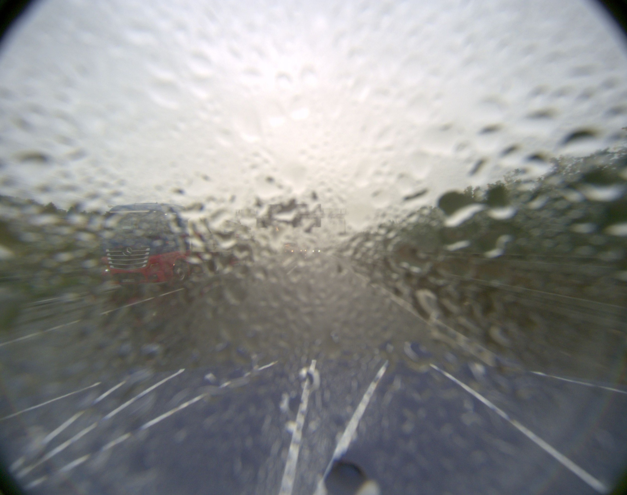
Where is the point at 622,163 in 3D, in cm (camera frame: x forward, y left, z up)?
(2371, -3312, 933)

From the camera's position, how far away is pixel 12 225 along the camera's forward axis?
15186 mm

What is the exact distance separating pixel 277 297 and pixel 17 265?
51.2ft

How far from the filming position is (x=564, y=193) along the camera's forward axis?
28254 millimetres

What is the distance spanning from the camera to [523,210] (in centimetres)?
3090

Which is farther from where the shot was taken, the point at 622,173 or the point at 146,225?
the point at 622,173

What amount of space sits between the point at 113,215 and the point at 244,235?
34.7 ft

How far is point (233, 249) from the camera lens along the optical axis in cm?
1759

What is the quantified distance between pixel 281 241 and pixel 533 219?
113 feet

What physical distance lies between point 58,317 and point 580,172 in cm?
4627

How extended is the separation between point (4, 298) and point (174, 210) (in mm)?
6985

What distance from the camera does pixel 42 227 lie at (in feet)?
58.3

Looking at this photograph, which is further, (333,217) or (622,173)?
(333,217)

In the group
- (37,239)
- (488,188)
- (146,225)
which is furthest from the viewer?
(488,188)

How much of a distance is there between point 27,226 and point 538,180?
54175 millimetres

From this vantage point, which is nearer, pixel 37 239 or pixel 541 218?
pixel 37 239

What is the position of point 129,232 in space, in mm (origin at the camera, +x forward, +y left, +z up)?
(8957, 7558, 697)

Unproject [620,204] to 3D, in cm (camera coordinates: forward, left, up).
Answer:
(2154, -2990, 446)

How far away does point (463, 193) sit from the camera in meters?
45.4

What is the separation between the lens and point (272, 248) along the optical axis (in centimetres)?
2665

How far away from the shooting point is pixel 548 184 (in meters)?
27.9

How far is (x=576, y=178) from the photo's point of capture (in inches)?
1050

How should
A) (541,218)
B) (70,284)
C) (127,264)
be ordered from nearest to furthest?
(127,264)
(70,284)
(541,218)
